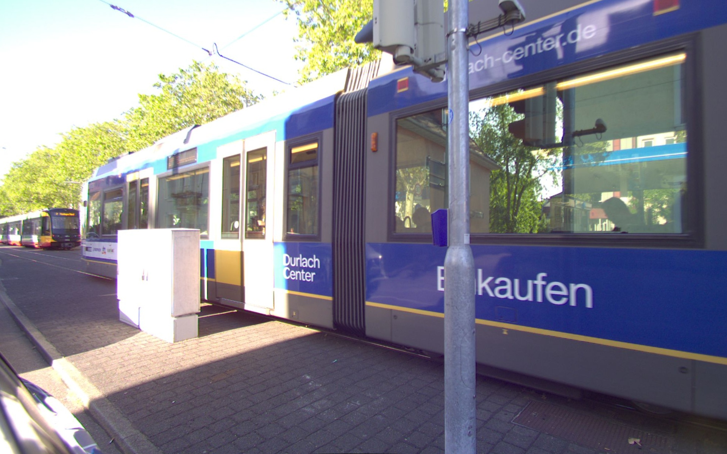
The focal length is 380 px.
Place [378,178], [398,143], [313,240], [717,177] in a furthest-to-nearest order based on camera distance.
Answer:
[398,143], [313,240], [378,178], [717,177]

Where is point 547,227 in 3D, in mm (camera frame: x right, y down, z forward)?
(1382, 15, 2754)

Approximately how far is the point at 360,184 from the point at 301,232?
1.03m

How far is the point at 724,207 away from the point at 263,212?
4.52 m

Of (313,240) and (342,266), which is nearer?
(342,266)

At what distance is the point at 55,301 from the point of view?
7.94 meters

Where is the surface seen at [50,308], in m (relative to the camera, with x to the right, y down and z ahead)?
(-5.81, 1.53, 7.14)

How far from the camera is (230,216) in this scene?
19.0 ft

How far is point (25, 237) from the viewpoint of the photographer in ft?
119

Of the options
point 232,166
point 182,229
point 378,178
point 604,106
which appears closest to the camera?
point 604,106

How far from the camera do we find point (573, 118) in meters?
2.63

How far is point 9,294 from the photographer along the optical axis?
8991 mm

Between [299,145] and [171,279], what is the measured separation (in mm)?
2232

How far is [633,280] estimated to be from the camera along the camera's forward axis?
2.39m

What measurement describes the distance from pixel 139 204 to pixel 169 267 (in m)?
4.41

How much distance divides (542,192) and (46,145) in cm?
8458

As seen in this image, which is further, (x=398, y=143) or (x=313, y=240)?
(x=398, y=143)

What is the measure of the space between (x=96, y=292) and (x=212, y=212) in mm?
4949

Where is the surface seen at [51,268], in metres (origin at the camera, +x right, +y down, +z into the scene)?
(-13.12, 1.76, 16.16)

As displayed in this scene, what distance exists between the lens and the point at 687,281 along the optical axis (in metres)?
2.23

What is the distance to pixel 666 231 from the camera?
230 cm

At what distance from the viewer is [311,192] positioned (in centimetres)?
458

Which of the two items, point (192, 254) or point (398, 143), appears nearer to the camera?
point (192, 254)
